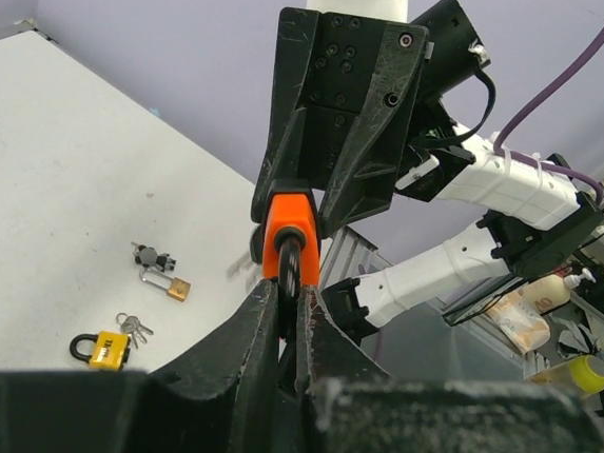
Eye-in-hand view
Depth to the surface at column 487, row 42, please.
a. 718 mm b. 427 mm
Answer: a
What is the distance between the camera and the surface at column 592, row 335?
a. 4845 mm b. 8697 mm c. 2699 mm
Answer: c
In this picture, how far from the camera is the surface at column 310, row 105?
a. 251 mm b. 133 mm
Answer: a
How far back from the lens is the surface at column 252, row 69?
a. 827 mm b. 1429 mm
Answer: a
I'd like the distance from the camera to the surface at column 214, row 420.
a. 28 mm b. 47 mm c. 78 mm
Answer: b
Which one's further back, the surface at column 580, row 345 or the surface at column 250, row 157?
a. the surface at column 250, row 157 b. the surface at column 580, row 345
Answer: b
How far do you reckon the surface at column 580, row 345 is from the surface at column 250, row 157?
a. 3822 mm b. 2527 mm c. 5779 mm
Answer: b
